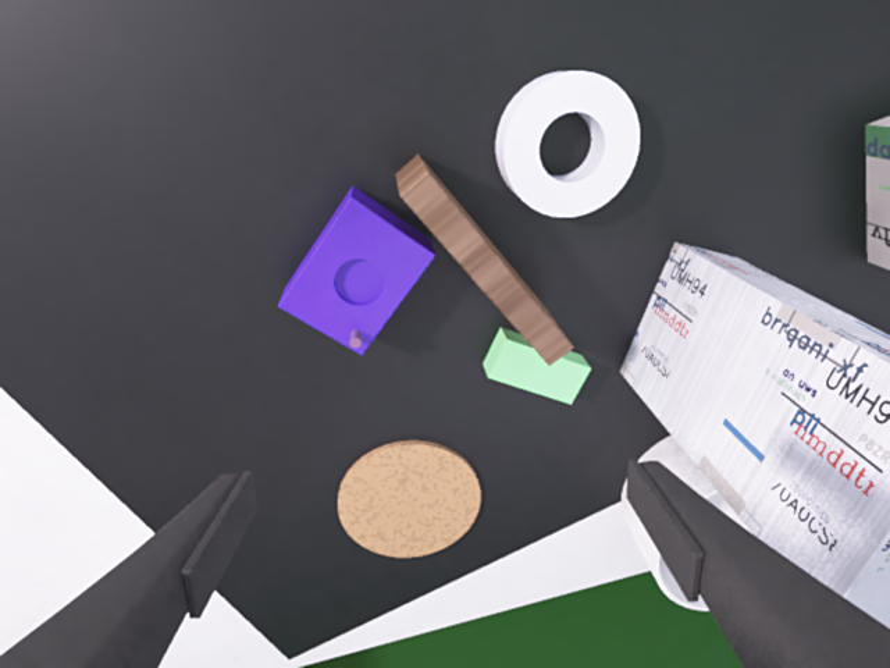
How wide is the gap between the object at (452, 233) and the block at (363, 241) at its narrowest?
about 0.8 centimetres
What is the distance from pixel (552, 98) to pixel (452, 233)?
about 8.0 centimetres
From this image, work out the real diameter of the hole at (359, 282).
about 2.4 centimetres
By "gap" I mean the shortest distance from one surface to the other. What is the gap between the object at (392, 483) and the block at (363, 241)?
about 7.5 centimetres
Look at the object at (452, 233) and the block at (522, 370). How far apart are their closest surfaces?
about 0.7 centimetres
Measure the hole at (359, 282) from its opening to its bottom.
about 0.4 centimetres
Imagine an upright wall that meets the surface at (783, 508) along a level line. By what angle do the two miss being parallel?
about 0 deg
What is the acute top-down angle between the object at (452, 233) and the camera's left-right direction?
about 50 deg
